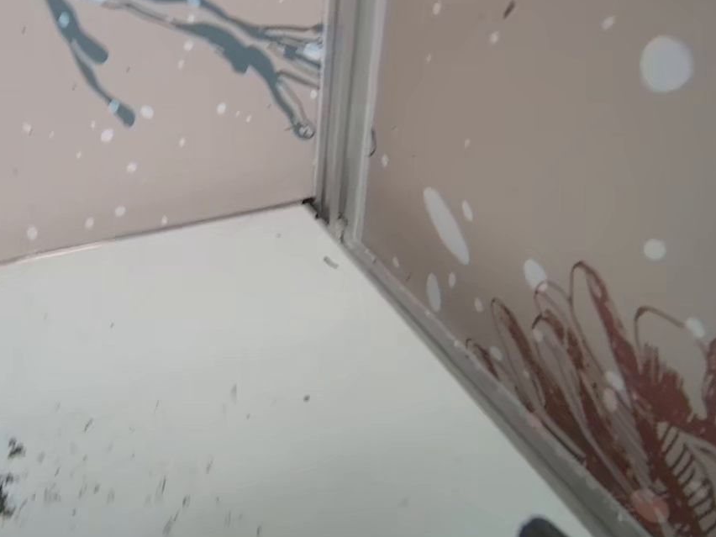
**does the spot at x=45, y=33 exceed 20 cm in distance from the camera**
Yes.

**How far into the scene is the spot at x=43, y=158, counting from the camera? Use centimetres. Just the number.**
42.9

**Quick one: depth of the spot at x=251, y=362? Use centimetres. Just the number.**
37.4

